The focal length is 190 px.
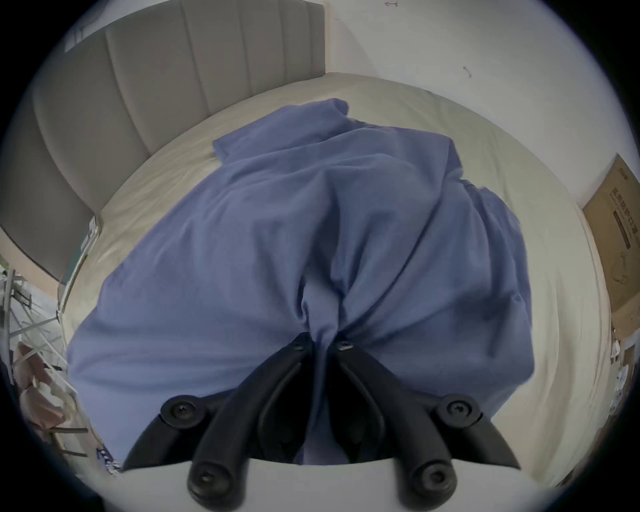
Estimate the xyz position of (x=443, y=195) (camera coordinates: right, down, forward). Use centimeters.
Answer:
(9.6, -4.8, 12.3)

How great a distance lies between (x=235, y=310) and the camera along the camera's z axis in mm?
99

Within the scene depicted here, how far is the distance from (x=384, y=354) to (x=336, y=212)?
9.0 cm

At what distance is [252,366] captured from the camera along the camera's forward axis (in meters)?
0.091

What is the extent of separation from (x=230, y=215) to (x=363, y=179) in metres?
0.091

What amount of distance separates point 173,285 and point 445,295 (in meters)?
0.184

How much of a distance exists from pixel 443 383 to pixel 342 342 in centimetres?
7.2

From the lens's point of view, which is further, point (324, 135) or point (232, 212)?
point (324, 135)

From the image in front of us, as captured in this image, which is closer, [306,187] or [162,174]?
[306,187]

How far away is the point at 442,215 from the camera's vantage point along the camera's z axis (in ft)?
0.379

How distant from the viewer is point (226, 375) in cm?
8.9

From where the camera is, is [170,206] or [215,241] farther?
[170,206]

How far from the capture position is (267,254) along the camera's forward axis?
103 millimetres

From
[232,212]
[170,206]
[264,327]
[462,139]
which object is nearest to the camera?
[264,327]

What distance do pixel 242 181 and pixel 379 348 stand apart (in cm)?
16.0

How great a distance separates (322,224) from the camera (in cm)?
11.1

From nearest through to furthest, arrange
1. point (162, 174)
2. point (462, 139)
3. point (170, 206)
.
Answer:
point (170, 206) < point (162, 174) < point (462, 139)

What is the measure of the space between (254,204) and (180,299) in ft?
0.278

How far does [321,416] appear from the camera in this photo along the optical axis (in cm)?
8.4

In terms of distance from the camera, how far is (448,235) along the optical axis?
11.2 cm

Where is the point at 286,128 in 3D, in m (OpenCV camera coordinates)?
(-0.037, -0.144, 0.179)

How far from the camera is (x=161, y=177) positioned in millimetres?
191

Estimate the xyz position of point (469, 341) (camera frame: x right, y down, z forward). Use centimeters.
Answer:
(9.9, 5.6, 9.2)
